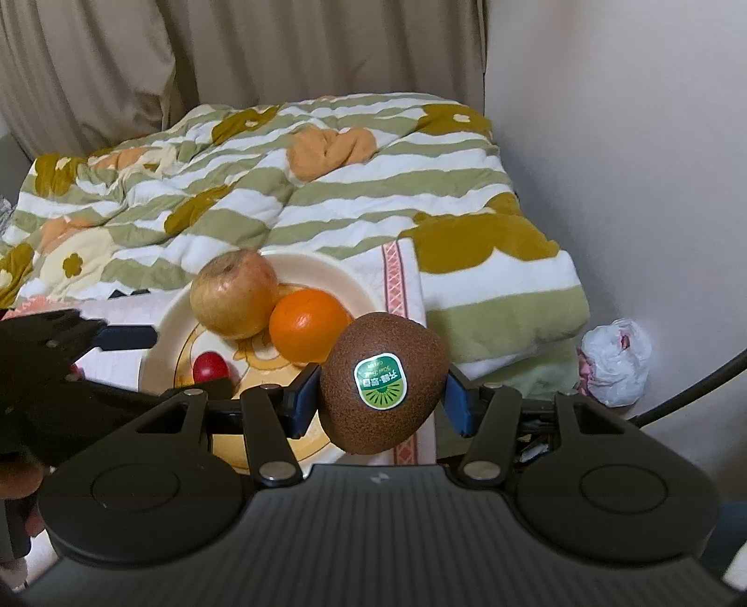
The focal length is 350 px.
**Question:** Should a rope on the cherry tomato at column 208, row 367 be pulled rightwards to centre it in the frame?
**Answer:** yes

**Question:** Scanned at equal distance, which of the white plastic bag at column 616, row 350 or the cherry tomato at column 208, row 367 would fill more pixels of a time-of-flight sensor's image?
**Answer:** the white plastic bag

**Question:** Which would take more wrapping paper to cover completely, the cherry tomato at column 208, row 367 or the brown kiwi at column 367, row 418?
**Answer:** the brown kiwi

**Question:** Suppose a laser rangefinder on the camera measures both. Which reflection returns later, the large yellowish apple at column 234, row 293 or the brown kiwi at column 367, row 418?
**Answer:** the large yellowish apple

**Question:** Which way, left or right, would the large yellowish apple at column 234, row 293 travel in the picture if someone kicked it straight at the brown kiwi at column 367, row 418?
**Answer:** right

**Question:** Camera's view: is leftward or rightward the way to push the brown kiwi at column 367, row 418 so it ends up touching the cherry tomato at column 208, row 367?
**Answer:** leftward

